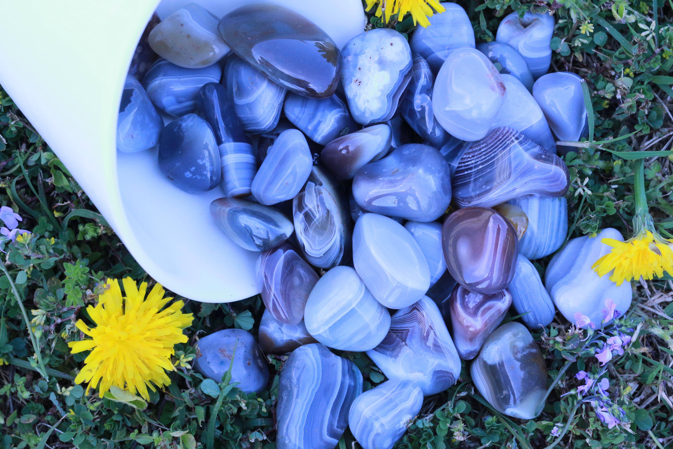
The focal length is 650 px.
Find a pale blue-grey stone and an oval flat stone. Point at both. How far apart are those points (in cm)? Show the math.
Pale blue-grey stone: pixel (375, 74), depth ≈ 17.5 cm
Oval flat stone: pixel (405, 184), depth ≈ 17.1 cm
Difference across the image ≈ 3.0 cm
Depth difference = 17.5 - 17.1 = 0.4 cm
Total distance = sqrt(difference across the image^2 + depth difference^2) = sqrt(3.0^2 + 0.4^2) = 3.0 cm
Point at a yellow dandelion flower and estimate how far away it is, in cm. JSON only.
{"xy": [131, 339], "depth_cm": 15.1}
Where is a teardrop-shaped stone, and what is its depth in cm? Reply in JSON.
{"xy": [284, 48], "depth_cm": 16.5}
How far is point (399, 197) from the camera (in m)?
0.172
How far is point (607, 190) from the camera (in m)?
0.188
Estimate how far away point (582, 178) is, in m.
0.191
